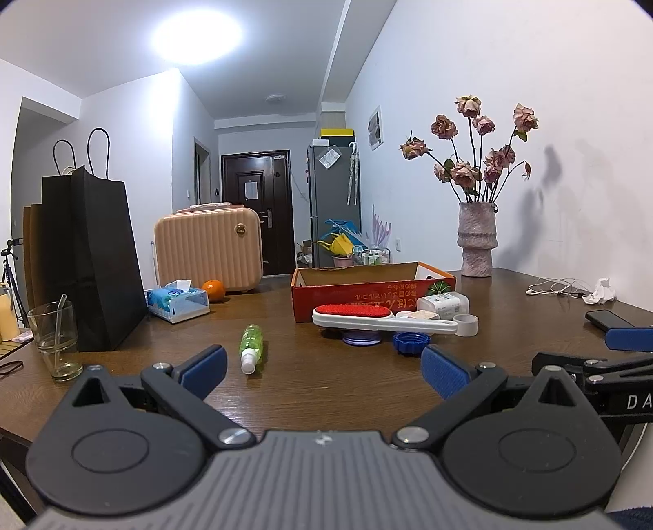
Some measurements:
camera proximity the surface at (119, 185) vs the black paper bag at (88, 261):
The black paper bag at (88, 261).
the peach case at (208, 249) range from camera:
78 centimetres.
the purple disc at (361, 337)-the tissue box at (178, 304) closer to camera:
The purple disc.
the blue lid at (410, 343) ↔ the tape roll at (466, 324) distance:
12 centimetres.
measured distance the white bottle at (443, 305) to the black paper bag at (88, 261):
61 centimetres.
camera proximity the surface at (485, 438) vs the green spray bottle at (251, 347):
The surface at (485, 438).
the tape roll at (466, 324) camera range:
45 centimetres.
